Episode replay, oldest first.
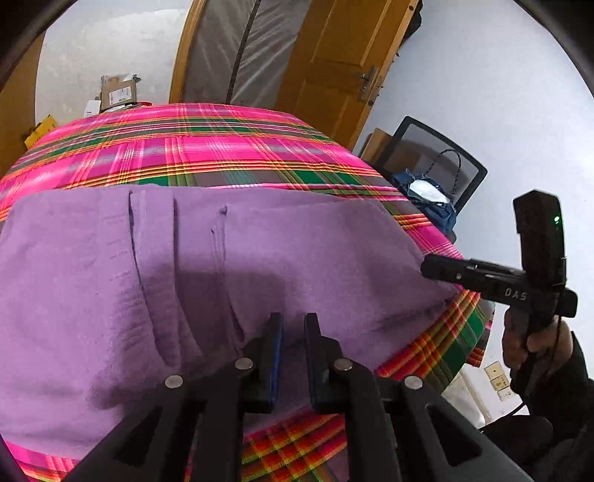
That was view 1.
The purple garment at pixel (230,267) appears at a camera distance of 13.6 cm.
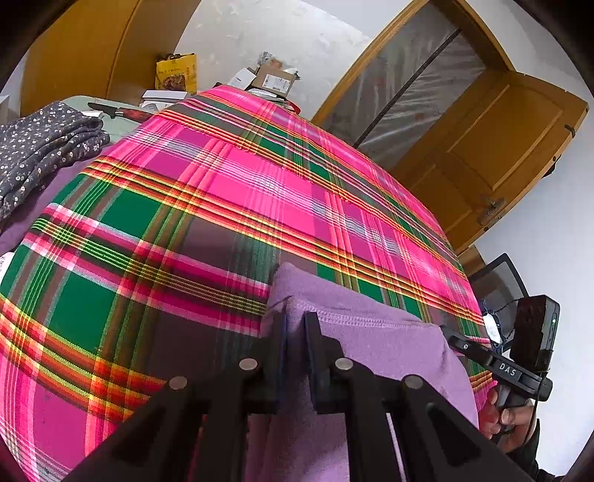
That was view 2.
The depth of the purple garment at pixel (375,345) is 12.8 cm.
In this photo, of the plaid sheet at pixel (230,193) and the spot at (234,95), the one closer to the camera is the plaid sheet at pixel (230,193).
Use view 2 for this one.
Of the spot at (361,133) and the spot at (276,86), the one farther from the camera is the spot at (361,133).
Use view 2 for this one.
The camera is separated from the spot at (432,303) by 28.4 cm.
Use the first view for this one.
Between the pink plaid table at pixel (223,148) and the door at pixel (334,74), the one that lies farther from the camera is the door.
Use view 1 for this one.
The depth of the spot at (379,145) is 103.9 cm.
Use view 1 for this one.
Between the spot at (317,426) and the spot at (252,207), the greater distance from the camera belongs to the spot at (252,207).
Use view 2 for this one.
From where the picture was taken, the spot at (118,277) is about 10.1 cm away.
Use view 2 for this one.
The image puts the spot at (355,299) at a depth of 14.7 cm.
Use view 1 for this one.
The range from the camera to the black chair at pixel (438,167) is 72.8 cm.
